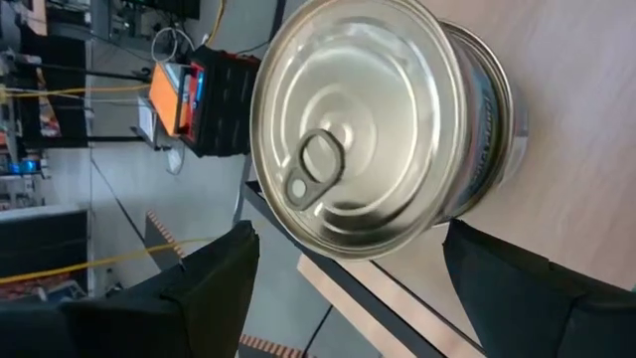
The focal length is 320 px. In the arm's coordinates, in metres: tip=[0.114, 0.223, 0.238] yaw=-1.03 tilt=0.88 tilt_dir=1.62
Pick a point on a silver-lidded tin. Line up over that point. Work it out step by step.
Silver-lidded tin: at (378, 129)
Where the gripper would land: (350, 238)
Error right in the image ≈ 0.014 m
Error up in the image ≈ 0.035 m
Image right, in the arm's axes = (cos(yaw), sin(yaw)) = (cos(-1.03), sin(-1.03)) = (0.515, -0.857)
Image up, in the arm's axes = (-sin(yaw), cos(yaw)) = (0.857, 0.515)
Move = error right × image right + error up × image up = 0.014 × (0.515, -0.857) + 0.035 × (0.857, 0.515) = (0.037, 0.006) m
Target = tip + move = (0.114, 0.223) + (0.037, 0.006) = (0.151, 0.229) m
Length of the move = √(0.037² + 0.006²) = 0.037 m
Lined up already (within 0.02 m)? 0.037 ≥ 0.02, so no
